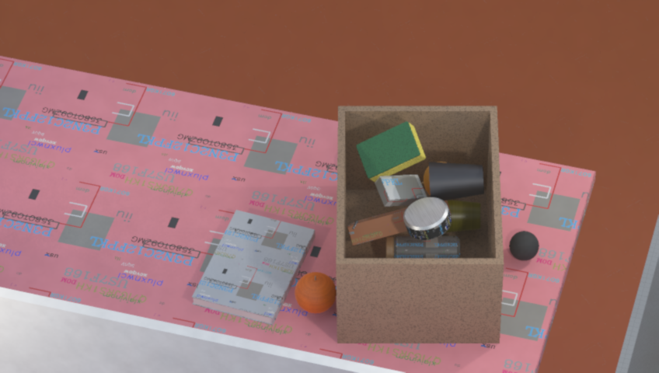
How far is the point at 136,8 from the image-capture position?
6768 mm

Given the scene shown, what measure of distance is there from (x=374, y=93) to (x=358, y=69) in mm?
91

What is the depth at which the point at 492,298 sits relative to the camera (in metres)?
4.999

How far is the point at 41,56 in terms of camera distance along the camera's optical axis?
21.838 feet

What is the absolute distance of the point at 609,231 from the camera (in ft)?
20.480

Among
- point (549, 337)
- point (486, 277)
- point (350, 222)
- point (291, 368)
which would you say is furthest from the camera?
point (549, 337)

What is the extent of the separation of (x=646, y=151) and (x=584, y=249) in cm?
34.9

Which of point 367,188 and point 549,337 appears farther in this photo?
point 549,337

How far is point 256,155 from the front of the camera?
543.0 centimetres

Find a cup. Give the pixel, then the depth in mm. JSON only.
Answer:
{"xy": [455, 180], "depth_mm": 5108}

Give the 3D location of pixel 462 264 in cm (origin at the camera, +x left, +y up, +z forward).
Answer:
(-23.8, -14.0, 493.2)

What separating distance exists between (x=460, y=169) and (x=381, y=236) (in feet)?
0.640

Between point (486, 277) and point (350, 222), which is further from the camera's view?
point (350, 222)

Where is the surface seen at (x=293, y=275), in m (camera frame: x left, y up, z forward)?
(0.068, -0.167, 5.185)

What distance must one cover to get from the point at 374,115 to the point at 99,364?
0.850m

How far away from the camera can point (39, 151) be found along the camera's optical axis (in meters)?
5.442

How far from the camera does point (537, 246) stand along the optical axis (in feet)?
17.070

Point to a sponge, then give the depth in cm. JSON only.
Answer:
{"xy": [391, 151], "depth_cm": 512.9}

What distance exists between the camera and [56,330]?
461.8 centimetres
